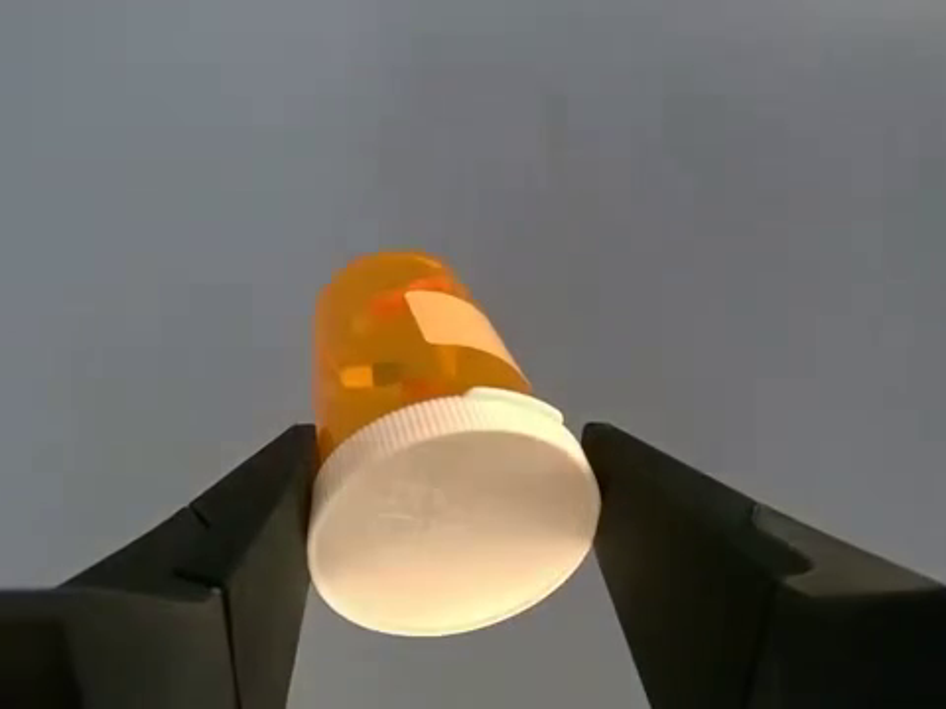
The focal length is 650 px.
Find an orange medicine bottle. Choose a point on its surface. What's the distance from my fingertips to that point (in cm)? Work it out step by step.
Where the fingertips would meet: pixel (468, 463), depth ≈ 10.9 cm
Orange medicine bottle: pixel (456, 489), depth ≈ 9.0 cm
Ahead = object depth - fingertip depth = 9.0 - 10.9 = -1.9 cm
Right of the fingertips ≈ -0.4 cm
Down from the fingertips ≈ 0.1 cm
Total distance = √(ahead² + right² + down²) = √((-1.9)² + (-0.4)² + 0.1²) = 1.9 cm
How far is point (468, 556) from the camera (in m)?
0.097
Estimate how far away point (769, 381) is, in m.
0.213
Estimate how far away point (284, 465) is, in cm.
8.7
